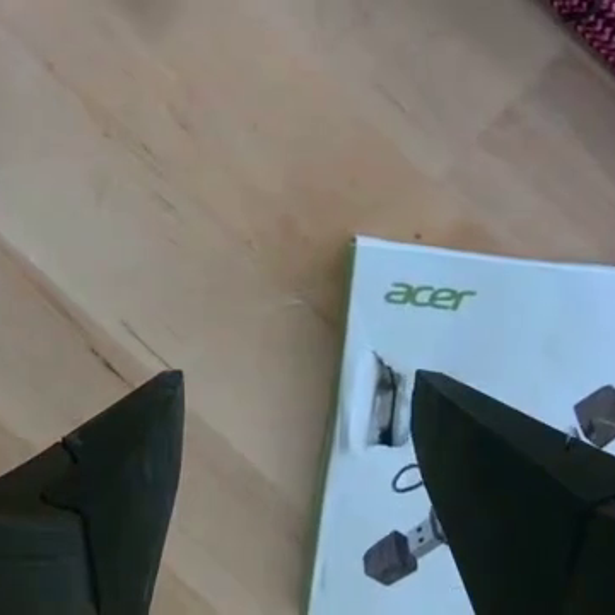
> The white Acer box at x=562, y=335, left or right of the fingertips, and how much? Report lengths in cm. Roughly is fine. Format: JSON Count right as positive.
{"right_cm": 6}
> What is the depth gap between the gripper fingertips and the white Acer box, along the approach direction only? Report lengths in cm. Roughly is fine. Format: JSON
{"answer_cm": 3}
